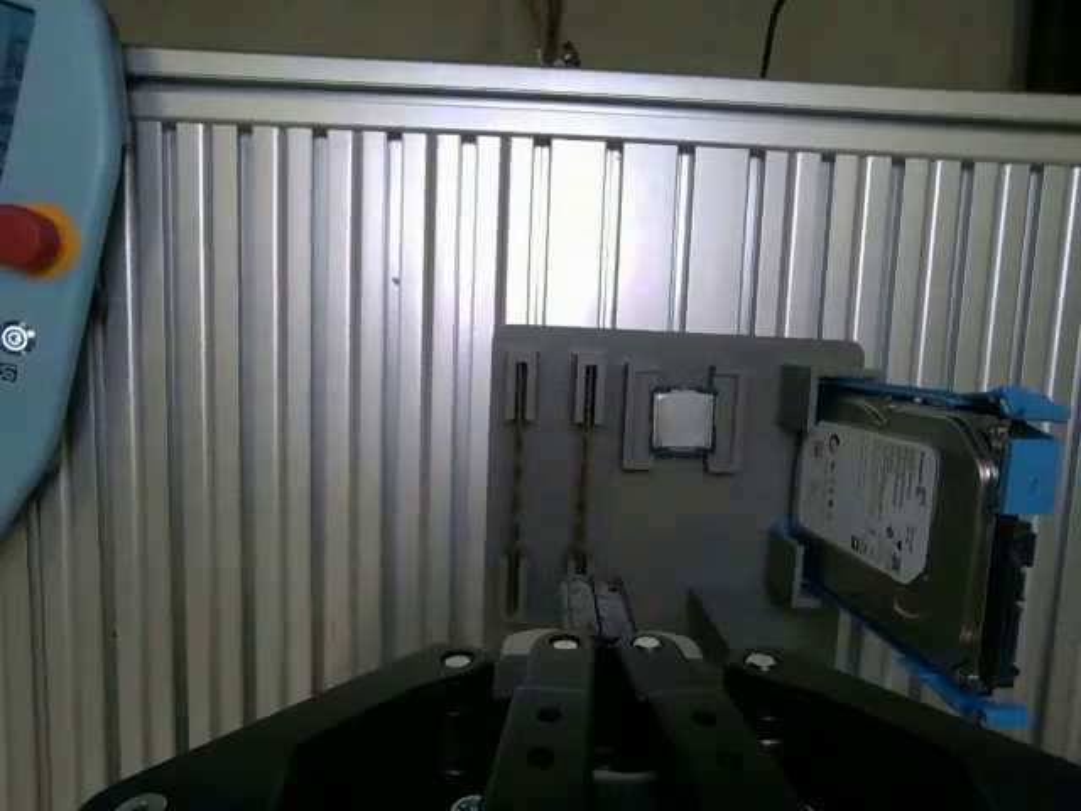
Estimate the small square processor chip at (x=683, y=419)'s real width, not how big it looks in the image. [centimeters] 3.3 cm
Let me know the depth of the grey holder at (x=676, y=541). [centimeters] 37.5 cm
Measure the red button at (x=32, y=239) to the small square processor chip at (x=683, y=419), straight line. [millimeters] 327 mm
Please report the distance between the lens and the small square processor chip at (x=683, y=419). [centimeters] 35.7 cm
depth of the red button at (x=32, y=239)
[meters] 0.307 m
